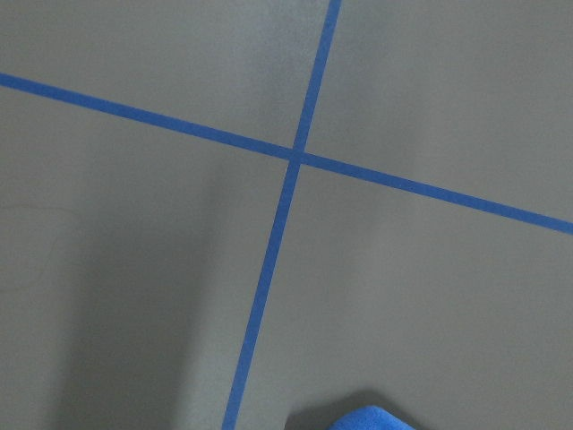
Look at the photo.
(1) how about point (38, 149), is it farther than 45 centimetres from the camera
a) No b) Yes
Solution: a
(2) Give the 3D distance separating point (171, 48) and point (38, 149).
a) 13.3 centimetres b) 9.1 centimetres
Solution: a
(3) Give me the range from the camera to point (540, 50).
a) 71.1 centimetres b) 19.5 centimetres c) 37.2 centimetres d) 10.2 centimetres
Solution: c
(4) Calculate the distance from point (378, 318) to point (181, 83).
a) 95.2 centimetres b) 25.2 centimetres c) 13.0 centimetres d) 49.0 centimetres
Solution: b
(5) what depth is point (91, 278) at
a) 67.7 centimetres b) 32.4 centimetres
Solution: b
(6) depth of point (378, 318)
a) 147.7 centimetres b) 71.1 centimetres c) 34.2 centimetres d) 307.0 centimetres
Solution: c
(7) What distance is point (171, 48) from the camera at?
a) 34.1 centimetres b) 7.2 centimetres c) 15.7 centimetres d) 74.1 centimetres
Solution: a
(8) How much distance separates the camera from point (181, 83)?
a) 68.5 centimetres b) 16.9 centimetres c) 34.0 centimetres
Solution: c
